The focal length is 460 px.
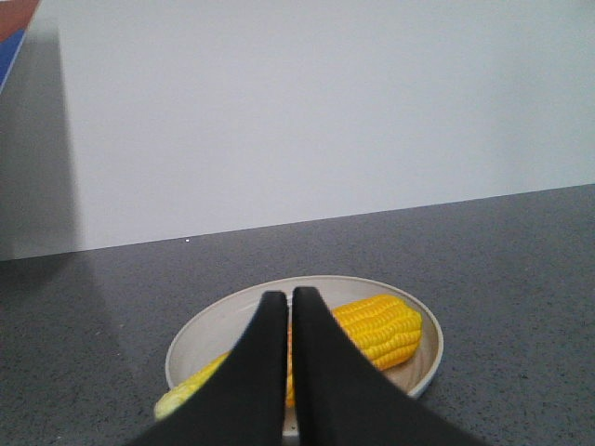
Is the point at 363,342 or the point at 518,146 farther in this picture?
the point at 518,146

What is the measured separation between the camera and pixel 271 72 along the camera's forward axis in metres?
0.65

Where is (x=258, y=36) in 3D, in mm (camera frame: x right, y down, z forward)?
(-36, -237, 635)

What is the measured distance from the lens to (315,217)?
693 mm

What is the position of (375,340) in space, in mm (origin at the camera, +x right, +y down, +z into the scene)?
(62, 92, 316)

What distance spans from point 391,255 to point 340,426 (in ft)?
1.53

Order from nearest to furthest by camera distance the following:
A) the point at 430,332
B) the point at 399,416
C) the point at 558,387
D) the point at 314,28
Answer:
the point at 399,416
the point at 558,387
the point at 430,332
the point at 314,28

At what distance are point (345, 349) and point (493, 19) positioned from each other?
0.68 m

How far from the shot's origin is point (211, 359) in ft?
1.14

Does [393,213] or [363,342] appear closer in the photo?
[363,342]

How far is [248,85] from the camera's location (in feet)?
2.15

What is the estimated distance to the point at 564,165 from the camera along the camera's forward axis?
686 millimetres

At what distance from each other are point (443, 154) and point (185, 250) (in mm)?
402

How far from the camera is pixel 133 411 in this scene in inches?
12.50

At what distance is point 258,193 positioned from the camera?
69.3 cm

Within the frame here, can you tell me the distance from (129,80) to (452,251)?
0.48 metres

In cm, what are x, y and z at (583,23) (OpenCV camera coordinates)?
(41.7, -25.8, 63.9)

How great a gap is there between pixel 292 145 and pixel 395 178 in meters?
0.16

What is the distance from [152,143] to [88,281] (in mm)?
218

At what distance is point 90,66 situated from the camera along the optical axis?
2.102 ft

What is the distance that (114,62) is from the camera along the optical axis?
25.21 inches

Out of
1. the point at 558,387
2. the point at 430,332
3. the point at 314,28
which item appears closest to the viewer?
the point at 558,387

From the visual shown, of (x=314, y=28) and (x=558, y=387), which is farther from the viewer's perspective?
(x=314, y=28)
